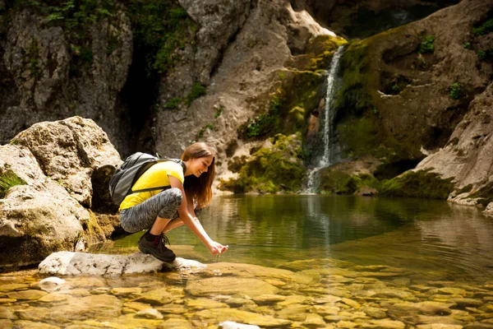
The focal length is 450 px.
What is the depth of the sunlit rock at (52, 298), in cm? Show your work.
Edge pixels: (40, 297), (69, 297)
Real span ≈ 22.6 cm
Span in the image = 69 − 40 = 29 px
Distance from the camera = focal length × real span ÷ span in the image = 450 × 22.6 ÷ 29 = 350.7 cm
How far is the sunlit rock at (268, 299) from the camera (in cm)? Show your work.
Edge pixels: (252, 299), (285, 297)
Real span ≈ 26.8 cm
Span in the image = √((285 − 252)² + (299 − 297)²) = 33 px
Distance from the camera = focal length × real span ÷ span in the image = 450 × 26.8 ÷ 33 = 365.5 cm
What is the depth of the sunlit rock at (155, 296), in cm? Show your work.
Edge pixels: (137, 298), (173, 298)
Real span ≈ 28.9 cm
Span in the image = 173 − 137 = 36 px
Distance from the camera = focal length × real span ÷ span in the image = 450 × 28.9 ÷ 36 = 361.2 cm
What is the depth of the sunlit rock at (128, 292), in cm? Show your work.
Edge pixels: (109, 292), (142, 291)
Real span ≈ 26.9 cm
Span in the image = √((142 − 109)² + (292 − 291)²) = 33 px
Distance from the camera = focal length × real span ÷ span in the image = 450 × 26.9 ÷ 33 = 366.8 cm
